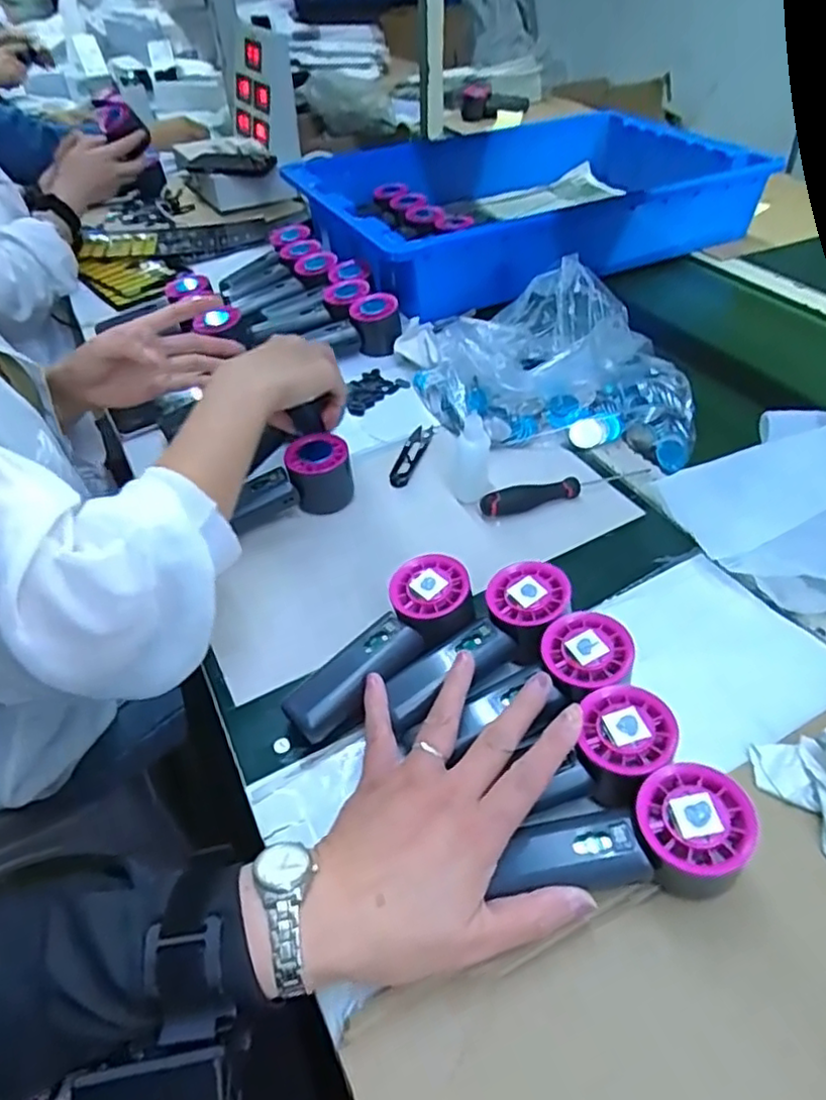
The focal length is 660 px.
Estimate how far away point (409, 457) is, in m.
0.653
